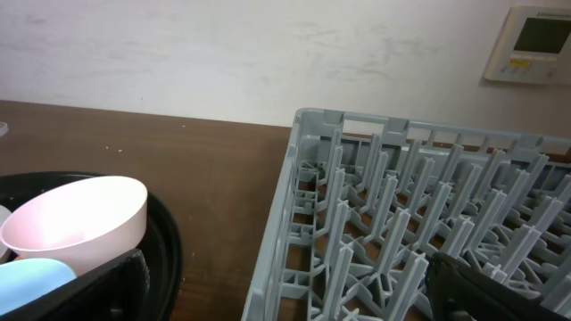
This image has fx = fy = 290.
Q: Are your fingers closer to the bowl seen at (80,222) or the cup seen at (32,276)?
A: The cup.
